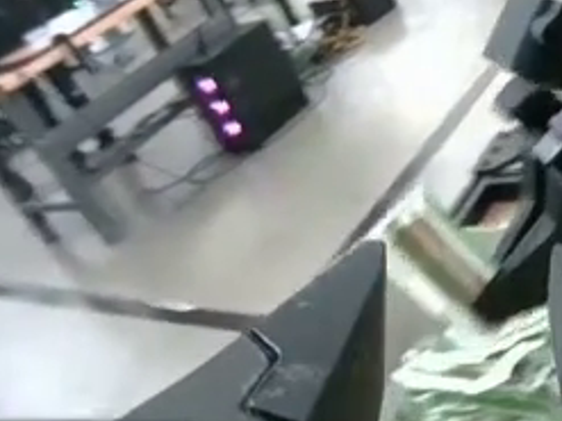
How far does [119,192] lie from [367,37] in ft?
5.36

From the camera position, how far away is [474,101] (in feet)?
9.20

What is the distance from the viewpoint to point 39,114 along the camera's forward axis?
3364mm

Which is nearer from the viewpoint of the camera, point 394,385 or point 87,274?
point 394,385

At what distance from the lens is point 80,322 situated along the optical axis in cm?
288.8

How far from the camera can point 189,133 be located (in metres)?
4.03

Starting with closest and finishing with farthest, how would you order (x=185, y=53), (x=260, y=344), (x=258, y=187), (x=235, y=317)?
(x=260, y=344)
(x=235, y=317)
(x=258, y=187)
(x=185, y=53)

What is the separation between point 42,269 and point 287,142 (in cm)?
122.9

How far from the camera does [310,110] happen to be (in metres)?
3.67

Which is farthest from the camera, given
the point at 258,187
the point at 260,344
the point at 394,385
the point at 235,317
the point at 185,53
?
the point at 185,53

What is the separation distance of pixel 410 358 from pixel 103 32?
307.0cm

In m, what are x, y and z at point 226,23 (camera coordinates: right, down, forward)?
(-0.258, -0.916, 3.658)

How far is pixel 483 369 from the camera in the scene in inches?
14.80

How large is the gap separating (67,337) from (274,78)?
4.918 feet

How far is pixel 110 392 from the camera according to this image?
2.37m

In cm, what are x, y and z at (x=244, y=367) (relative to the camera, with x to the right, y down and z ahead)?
(-0.3, 1.4, 7.1)

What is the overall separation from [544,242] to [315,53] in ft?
12.87

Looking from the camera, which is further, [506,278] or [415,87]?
[415,87]

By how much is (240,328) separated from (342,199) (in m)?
0.64

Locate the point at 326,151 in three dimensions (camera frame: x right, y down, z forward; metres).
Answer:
(0.199, -0.250, 3.118)

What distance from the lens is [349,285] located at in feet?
0.30

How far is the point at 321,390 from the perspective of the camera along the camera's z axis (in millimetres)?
66

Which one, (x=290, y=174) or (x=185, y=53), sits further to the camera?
(x=185, y=53)
